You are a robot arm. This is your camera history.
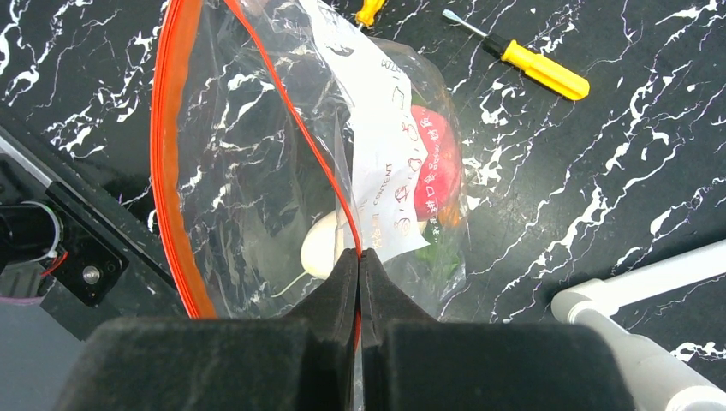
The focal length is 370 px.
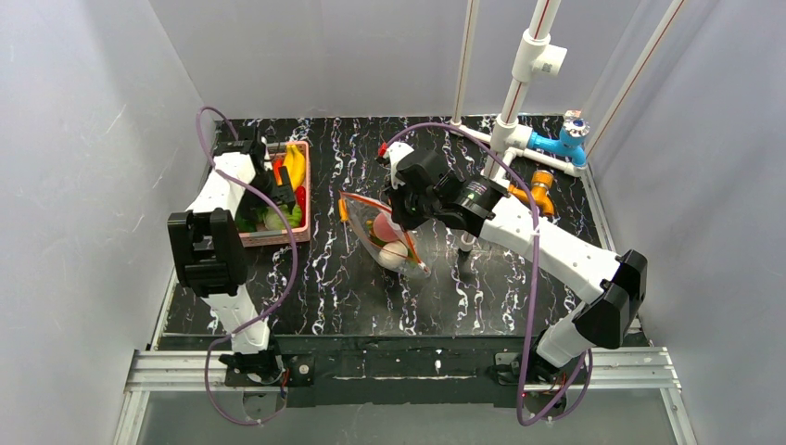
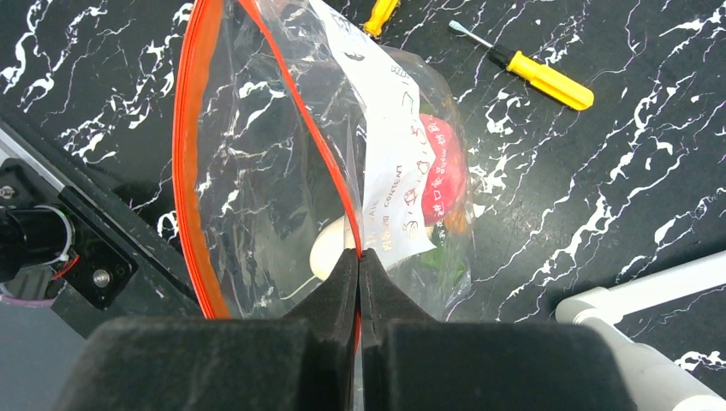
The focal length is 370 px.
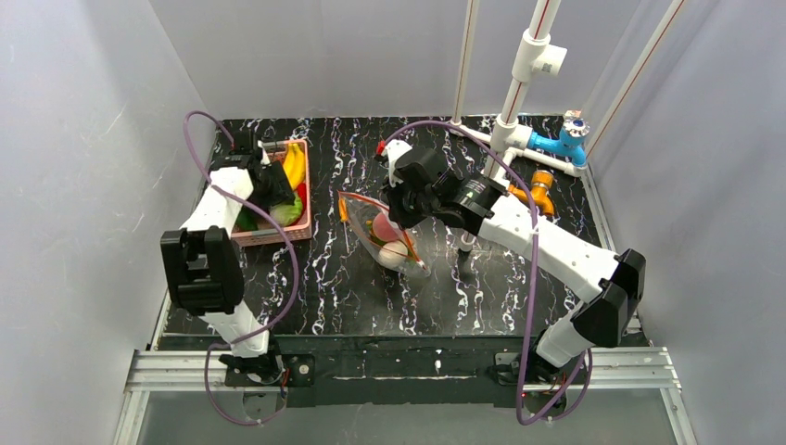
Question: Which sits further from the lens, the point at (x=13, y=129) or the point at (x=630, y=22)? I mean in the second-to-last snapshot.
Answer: The point at (x=13, y=129) is the more distant one.

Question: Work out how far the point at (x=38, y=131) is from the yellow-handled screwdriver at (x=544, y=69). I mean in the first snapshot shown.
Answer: My estimate is 53.1 cm.

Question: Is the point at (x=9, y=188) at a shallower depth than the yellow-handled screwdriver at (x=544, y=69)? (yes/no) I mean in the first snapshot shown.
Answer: No

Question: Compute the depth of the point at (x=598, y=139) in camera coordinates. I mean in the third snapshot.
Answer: 34.4 cm from the camera.

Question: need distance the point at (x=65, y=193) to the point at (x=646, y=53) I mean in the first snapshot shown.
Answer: They're about 60.6 cm apart.

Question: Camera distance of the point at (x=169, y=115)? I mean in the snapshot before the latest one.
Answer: I'd estimate 39.9 cm.

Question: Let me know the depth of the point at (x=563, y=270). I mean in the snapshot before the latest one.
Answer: It's about 35.5 cm away.

